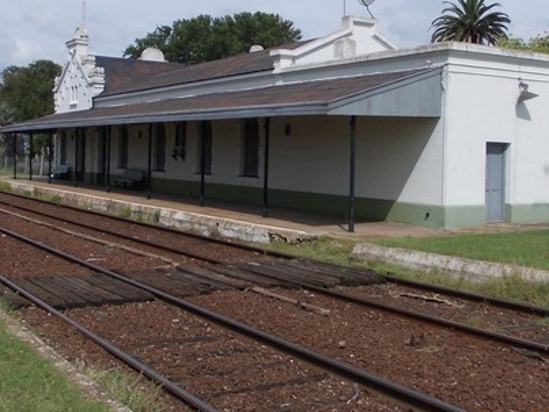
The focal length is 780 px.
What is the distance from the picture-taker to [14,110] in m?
73.0

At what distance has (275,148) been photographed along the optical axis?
2274cm

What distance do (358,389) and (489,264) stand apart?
6.17 metres

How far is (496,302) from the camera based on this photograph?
10.1m

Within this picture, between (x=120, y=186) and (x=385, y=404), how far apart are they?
27.1 metres

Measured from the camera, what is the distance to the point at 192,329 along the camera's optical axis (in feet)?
28.1

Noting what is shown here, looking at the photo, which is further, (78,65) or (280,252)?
(78,65)

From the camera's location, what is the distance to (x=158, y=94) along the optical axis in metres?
31.6

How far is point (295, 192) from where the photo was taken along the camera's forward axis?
21744 millimetres

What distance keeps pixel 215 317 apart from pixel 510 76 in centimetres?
1199

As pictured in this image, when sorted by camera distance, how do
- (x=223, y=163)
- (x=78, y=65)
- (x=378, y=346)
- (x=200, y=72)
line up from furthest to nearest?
(x=78, y=65) → (x=200, y=72) → (x=223, y=163) → (x=378, y=346)

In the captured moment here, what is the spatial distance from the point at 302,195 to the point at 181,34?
171ft

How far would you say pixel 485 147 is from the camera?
17837 mm

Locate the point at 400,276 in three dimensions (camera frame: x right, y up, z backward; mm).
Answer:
(1944, -1085, -12114)

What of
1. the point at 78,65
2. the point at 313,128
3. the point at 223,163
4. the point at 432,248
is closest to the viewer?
the point at 432,248

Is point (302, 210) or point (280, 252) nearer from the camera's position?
point (280, 252)

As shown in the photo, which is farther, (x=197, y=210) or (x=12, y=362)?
(x=197, y=210)

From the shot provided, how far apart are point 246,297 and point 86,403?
501 centimetres

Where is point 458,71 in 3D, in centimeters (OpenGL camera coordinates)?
(412, 301, -1721)

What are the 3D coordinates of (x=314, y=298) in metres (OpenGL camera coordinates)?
(0.54, -1.23, -10.50)

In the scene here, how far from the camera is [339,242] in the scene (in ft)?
49.1

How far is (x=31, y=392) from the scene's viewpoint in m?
5.71

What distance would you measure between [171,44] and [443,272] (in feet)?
205
